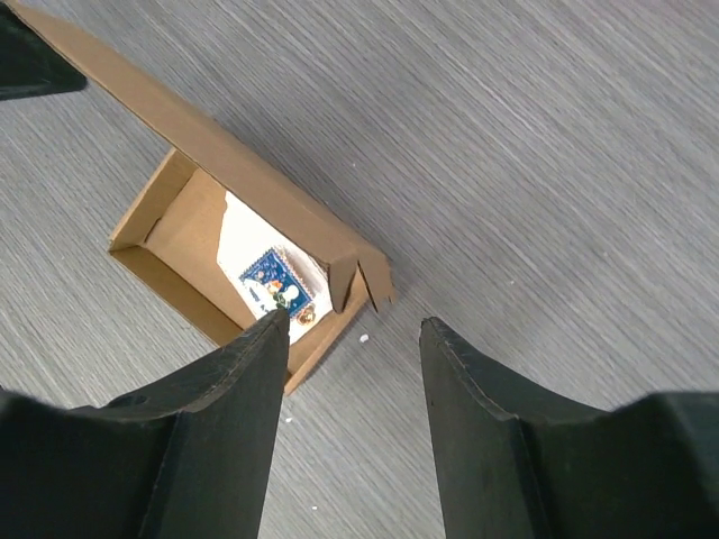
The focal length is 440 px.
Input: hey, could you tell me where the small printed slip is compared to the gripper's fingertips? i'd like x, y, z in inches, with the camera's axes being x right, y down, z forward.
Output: (-1.8, -0.4, 3.7)
